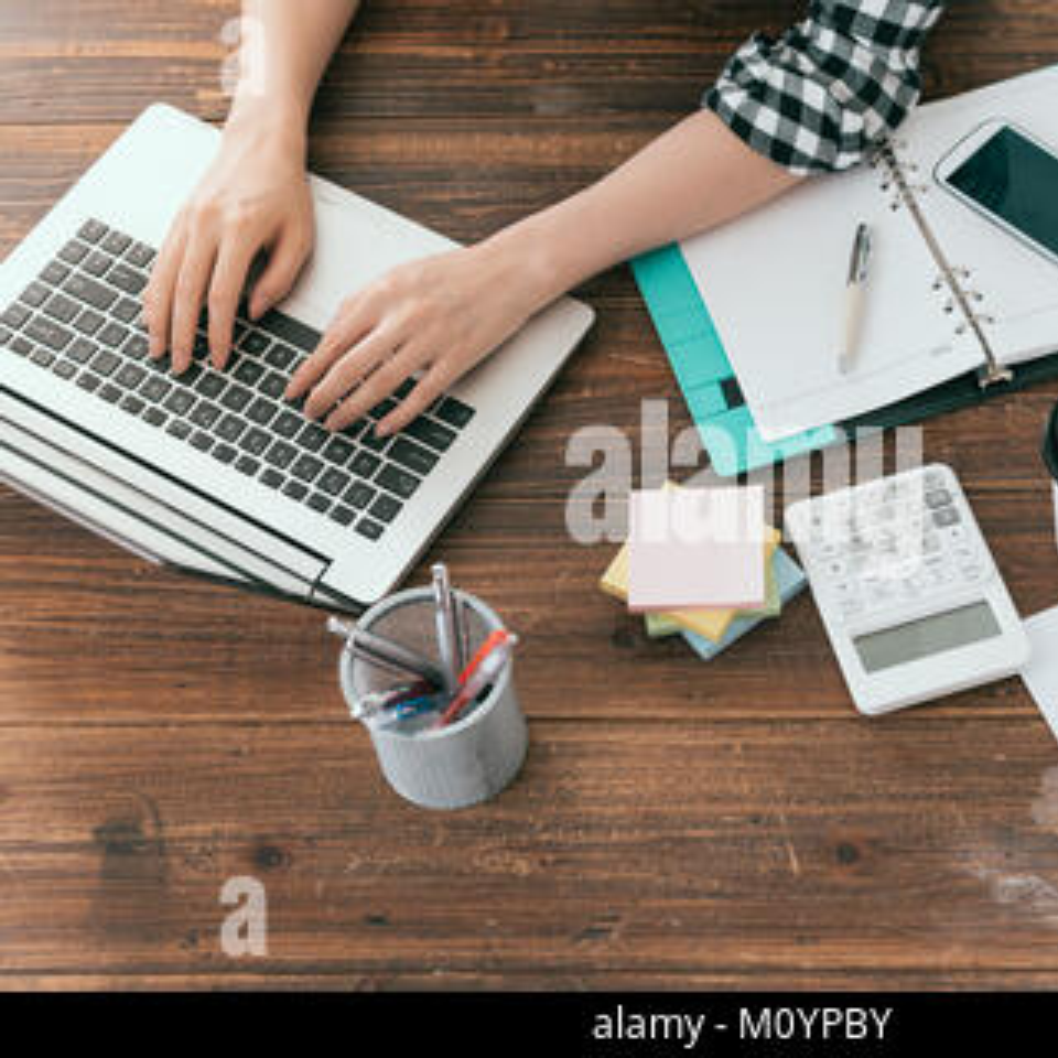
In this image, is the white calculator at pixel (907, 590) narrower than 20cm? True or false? true
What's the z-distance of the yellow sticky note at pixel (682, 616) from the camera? 122.4cm
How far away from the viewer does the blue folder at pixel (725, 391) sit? 130.5cm
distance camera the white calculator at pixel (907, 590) 124.1cm
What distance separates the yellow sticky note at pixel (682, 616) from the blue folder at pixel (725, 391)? 15.4cm
